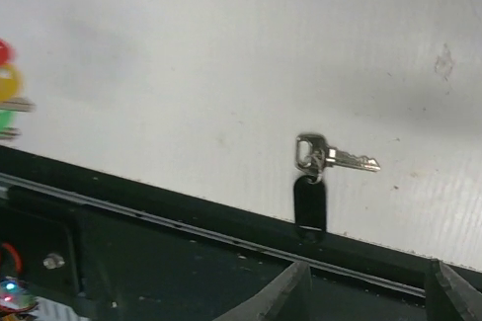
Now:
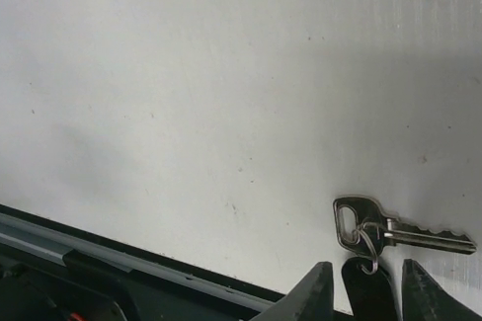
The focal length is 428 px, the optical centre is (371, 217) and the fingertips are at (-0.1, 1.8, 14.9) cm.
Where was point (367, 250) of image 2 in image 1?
[314, 170]
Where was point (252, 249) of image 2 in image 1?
[226, 173]
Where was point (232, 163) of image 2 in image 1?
[228, 108]
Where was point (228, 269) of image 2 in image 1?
[197, 190]
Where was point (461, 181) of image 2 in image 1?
[375, 128]
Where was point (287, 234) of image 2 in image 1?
[258, 161]
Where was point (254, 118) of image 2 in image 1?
[254, 81]
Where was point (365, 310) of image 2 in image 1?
[304, 215]
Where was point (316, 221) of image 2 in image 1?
[282, 151]
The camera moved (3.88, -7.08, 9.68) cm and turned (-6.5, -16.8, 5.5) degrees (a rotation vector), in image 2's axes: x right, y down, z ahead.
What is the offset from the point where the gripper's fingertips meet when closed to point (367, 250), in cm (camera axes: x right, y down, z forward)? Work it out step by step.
In image 1: (314, 170)
Lens distortion: small
With the camera's turn undone = (314, 170) rotated by (6.5, 16.8, -5.5) degrees = (434, 119)
Disparity in y = 119 − 250 = -131 px
Pixels from centre = 119 − 217 = -98 px
Depth = (focal length × move down − pixels from centre × move ahead) / disparity = (428 × (-7.08) − (-98) × 9.68) / (-131) = (-3030.24 − (-948.64)) / (-131) = -2081.6 / (-131) = 15.9 cm
Right of the camera = (x − centre x) × depth / focal length = (367 − 371) × 15.9 / 428 = -0.1 cm
Down from the camera = (y − centre y) × depth / focal length = (250 − 217) × 15.9 / 428 = 1.2 cm
From the fingertips = (right, down, depth) − fingertips = (-0.1, 1.2, 15.9) − (-0.1, 1.8, 14.9) = (0.0, -0.6, 1.0) cm
If I closed now, would that point be between the fingertips? maybe
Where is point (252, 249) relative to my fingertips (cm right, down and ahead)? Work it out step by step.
In image 1: (226, 173)
Lens distortion: small
With the camera's turn undone = (226, 173) rotated by (6.5, 16.8, -5.5) degrees = (350, 134)
Disparity in y = 134 − 249 = -115 px
Pixels from centre = 134 − 217 = -83 px
Depth = (focal length × move down − pixels from centre × move ahead) / disparity = (428 × (-7.08) − (-83) × 9.68) / (-115) = (-3030.24 − (-803.44)) / (-115) = -2226.8 / (-115) = 19.4 cm
Right of the camera = (x − centre x) × depth / focal length = (252 − 371) × 19.4 / 428 = -5.4 cm
Down from the camera = (y − centre y) × depth / focal length = (249 − 217) × 19.4 / 428 = 1.5 cm
From the fingertips = (right, down, depth) − fingertips = (-5.4, 1.5, 19.4) − (-0.1, 1.8, 14.9) = (-5.3, -0.3, 4.5) cm
If I closed now, would that point be between the fingertips? no
